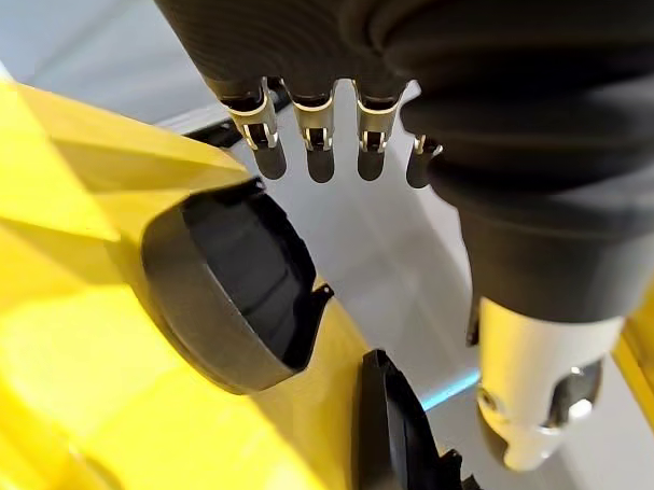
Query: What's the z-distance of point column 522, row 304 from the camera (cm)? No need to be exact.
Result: The depth is 8 cm.
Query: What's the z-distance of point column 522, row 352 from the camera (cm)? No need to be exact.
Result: The depth is 9 cm.
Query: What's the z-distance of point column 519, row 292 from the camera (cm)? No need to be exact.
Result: The depth is 7 cm.
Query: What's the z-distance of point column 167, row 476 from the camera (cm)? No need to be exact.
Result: The depth is 13 cm.
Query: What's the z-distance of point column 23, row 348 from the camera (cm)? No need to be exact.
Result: The depth is 11 cm.
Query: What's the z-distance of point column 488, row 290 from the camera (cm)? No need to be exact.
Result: The depth is 8 cm.
